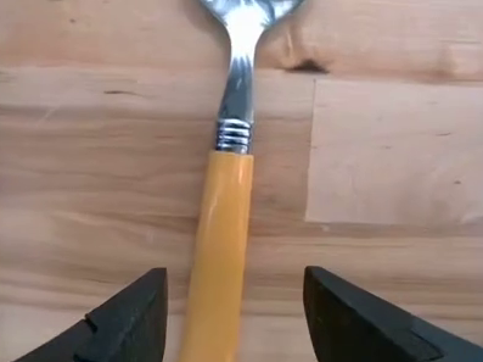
**Question:** How far should the end effector advance along its axis to be level with the yellow-handled spoon seen at (x=219, y=239) in inches? Format: JSON
**Answer:** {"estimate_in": 0.6}

**Question:** how far is the yellow-handled spoon seen at (x=219, y=239) off the gripper line vertically in the hand cam
Report lengths in inches. Format: JSON Use signs: + is up.
**Answer:** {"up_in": 0.2}

**Question:** How far should you strafe to line up with the yellow-handled spoon seen at (x=219, y=239) in inches? Format: JSON Use signs: + is left.
**Answer:** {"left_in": 0.2}

